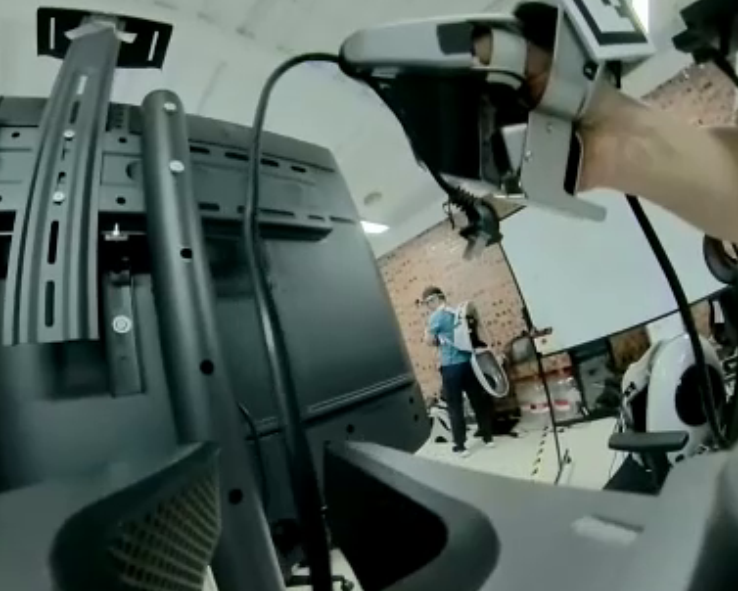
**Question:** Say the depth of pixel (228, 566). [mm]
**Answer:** 138 mm

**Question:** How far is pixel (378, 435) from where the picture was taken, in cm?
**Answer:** 40.3 cm

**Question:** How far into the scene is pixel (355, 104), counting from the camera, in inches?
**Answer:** 80.5 in

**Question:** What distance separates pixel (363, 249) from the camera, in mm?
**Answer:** 592 mm

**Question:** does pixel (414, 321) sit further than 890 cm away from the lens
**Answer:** no

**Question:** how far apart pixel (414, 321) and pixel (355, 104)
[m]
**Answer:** 2.721 m

